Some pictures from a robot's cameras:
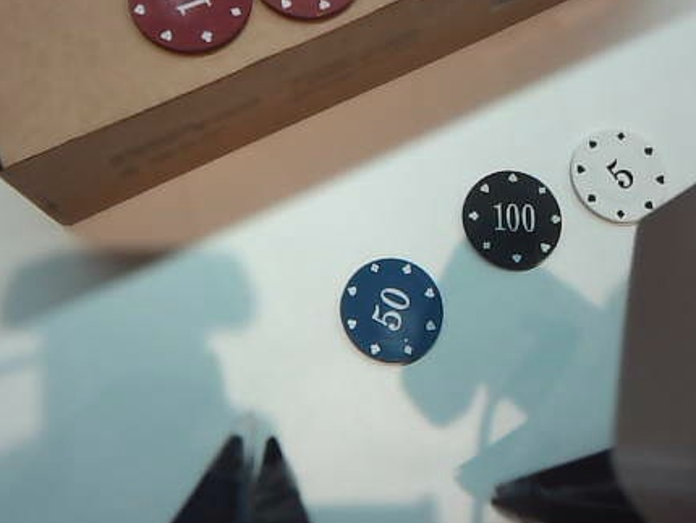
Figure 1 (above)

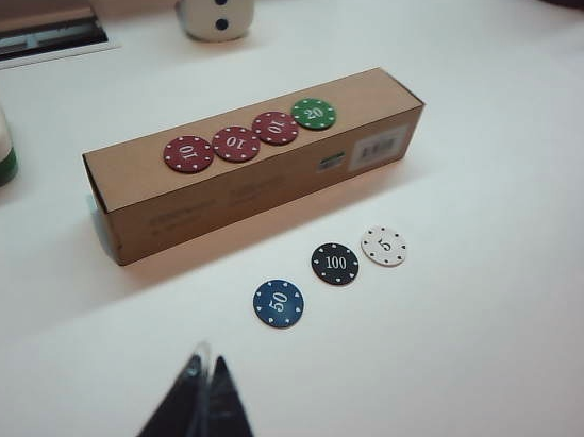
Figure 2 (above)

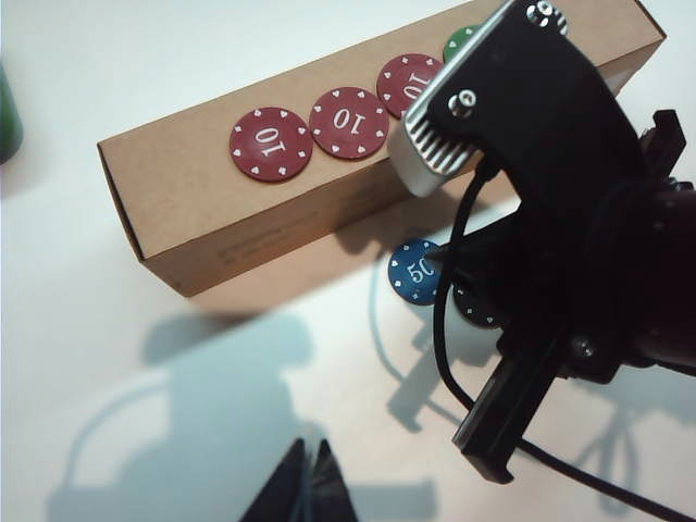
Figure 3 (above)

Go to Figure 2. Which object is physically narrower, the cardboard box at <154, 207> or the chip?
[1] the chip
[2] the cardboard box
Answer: 1
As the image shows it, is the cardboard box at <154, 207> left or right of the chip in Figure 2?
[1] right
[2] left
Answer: 2
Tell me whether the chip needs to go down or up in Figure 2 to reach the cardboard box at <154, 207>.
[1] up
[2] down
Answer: 1
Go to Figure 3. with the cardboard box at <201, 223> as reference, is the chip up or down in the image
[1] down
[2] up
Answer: 2
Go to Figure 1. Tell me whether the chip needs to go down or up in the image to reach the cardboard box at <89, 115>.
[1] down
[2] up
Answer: 2
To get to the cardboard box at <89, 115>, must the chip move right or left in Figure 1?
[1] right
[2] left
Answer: 2
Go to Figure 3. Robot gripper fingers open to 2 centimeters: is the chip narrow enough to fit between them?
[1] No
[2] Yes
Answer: 1
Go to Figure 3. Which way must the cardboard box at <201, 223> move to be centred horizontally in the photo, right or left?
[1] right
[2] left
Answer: 1
